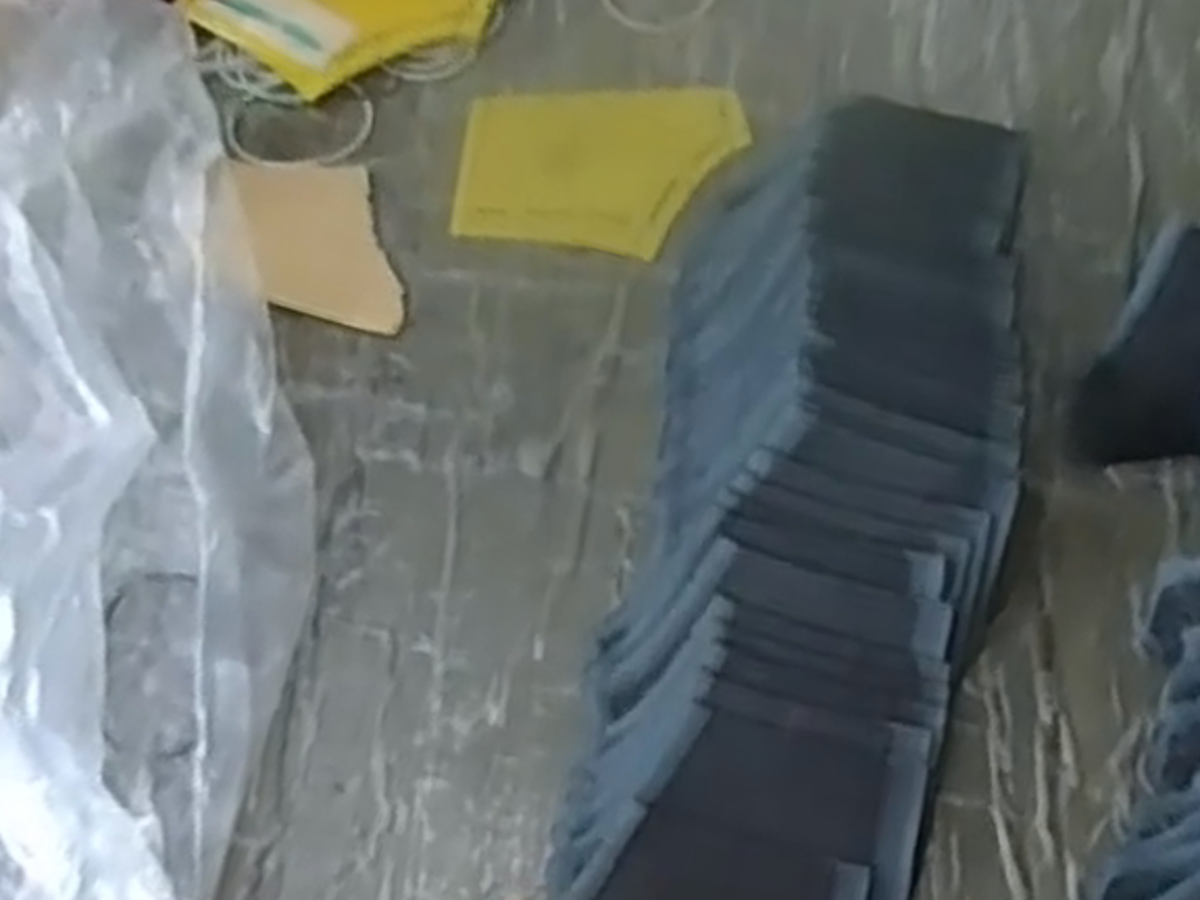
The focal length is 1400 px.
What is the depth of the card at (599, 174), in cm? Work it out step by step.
Edges: (461, 144), (749, 144)
True size ≈ 10.8 cm
Size in the image = 749 - 461 = 288 px
Distance from the camera = focal length * true size / size in the image = 1400 * 10.8 / 288 = 52.5 cm
